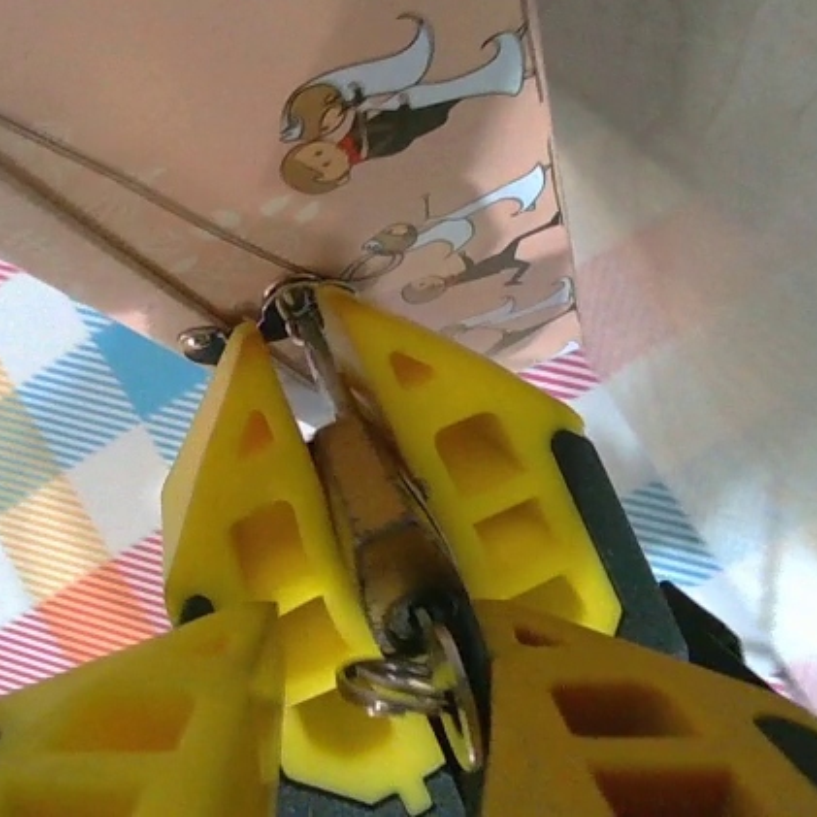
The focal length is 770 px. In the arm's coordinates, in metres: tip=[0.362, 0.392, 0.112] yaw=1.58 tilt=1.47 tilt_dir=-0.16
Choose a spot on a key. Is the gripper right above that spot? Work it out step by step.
Key: pixel (422, 680)
Going straight down, the gripper lands at: (368, 641)
Error right in the image ≈ 0.006 m
Error up in the image ≈ 0.003 m
Image right, in the arm's axes = (cos(yaw), sin(yaw)) = (cos(1.58), sin(1.58)) = (-0.009, 1.000)
Image up, in the arm's axes = (-sin(yaw), cos(yaw)) = (-1.000, -0.009)
Move = error right × image right + error up × image up = 0.006 × (-0.009, 1.000) + 0.003 × (-1.000, -0.009) = (-0.003, 0.006) m
Goal = tip + move = (0.362, 0.392) + (-0.003, 0.006) = (0.359, 0.398) m
Distance to move = √((-0.003)² + 0.006²) = 0.007 m
Lined up (within 0.02 m)? 0.007 < 0.02, so yes
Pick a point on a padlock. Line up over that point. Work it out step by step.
Padlock: pixel (369, 526)
Going straight down, the gripper lands at: (368, 641)
Error right in the image ≈ -0.013 m
Error up in the image ≈ 0.001 m
Image right, in the arm's axes = (cos(yaw), sin(yaw)) = (cos(1.58), sin(1.58)) = (-0.009, 1.000)
Image up, in the arm's axes = (-sin(yaw), cos(yaw)) = (-1.000, -0.009)
Move = error right × image right + error up × image up = -0.013 × (-0.009, 1.000) + 0.001 × (-1.000, -0.009) = (-0.001, -0.013) m
Goal = tip + move = (0.362, 0.392) + (-0.001, -0.013) = (0.361, 0.379) m
Distance to move = √((-0.001)² + (-0.013)²) = 0.013 m
Lined up to begin with (within 0.02 m)? 0.013 < 0.02, so yes
